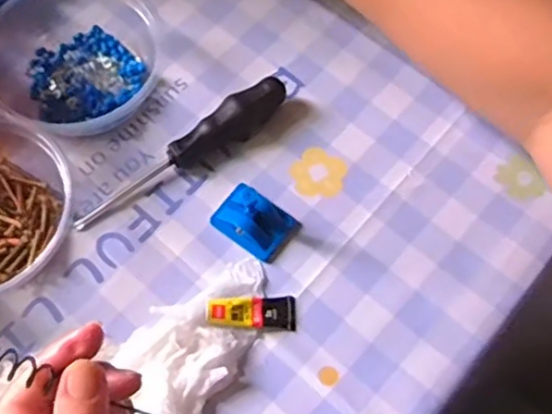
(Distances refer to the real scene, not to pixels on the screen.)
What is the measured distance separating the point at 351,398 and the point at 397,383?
2.8 cm

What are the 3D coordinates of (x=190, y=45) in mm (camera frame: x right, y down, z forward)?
(-60, -114, 460)

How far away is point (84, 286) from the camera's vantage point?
0.395 m

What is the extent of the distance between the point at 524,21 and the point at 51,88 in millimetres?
297

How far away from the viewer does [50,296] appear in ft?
1.289

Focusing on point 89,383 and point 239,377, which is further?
point 239,377

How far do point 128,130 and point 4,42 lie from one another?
0.117 meters

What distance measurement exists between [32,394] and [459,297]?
0.248 metres

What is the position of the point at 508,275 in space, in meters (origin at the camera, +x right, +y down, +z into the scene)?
(0.141, 0.042, 0.397)

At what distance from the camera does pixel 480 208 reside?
41.4cm

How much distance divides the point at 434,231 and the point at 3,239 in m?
0.267

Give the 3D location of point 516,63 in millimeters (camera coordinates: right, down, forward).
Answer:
(129, -77, 353)

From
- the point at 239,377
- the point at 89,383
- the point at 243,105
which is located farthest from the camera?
the point at 243,105

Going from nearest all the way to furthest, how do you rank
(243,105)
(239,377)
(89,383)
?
(89,383) → (239,377) → (243,105)

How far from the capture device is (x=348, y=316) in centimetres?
38.9

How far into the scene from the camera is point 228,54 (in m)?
0.458

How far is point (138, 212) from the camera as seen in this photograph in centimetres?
41.4

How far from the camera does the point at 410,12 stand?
0.383 meters

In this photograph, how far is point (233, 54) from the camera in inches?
18.03

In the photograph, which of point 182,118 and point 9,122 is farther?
point 182,118

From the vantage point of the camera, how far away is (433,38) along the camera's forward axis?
1.252ft

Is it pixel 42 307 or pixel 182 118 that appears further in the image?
pixel 182 118
